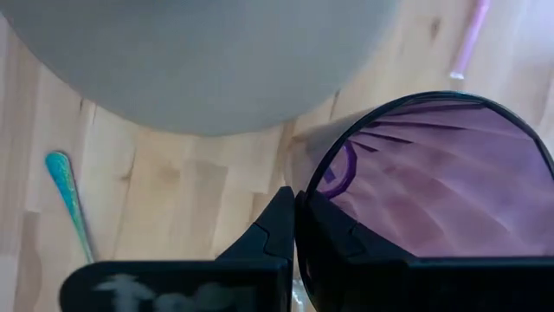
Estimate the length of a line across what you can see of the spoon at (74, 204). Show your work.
Real size ≈ 10.0 cm
Opposite edges: (53, 151), (92, 249)
Size in the image = √((92 - 53)² + (249 - 151)²) = 105 px
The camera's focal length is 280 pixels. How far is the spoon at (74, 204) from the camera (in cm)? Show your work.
Depth = focal length · real size / size in the image = 280 · 10.0 / 105 = 26.7 cm
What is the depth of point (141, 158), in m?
0.266
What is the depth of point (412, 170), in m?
0.142
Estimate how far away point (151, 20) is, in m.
0.248
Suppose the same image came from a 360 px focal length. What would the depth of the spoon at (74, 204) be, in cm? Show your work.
Depth = focal length · real size / size in the image = 360 · 10.0 / 105 = 34.3 cm
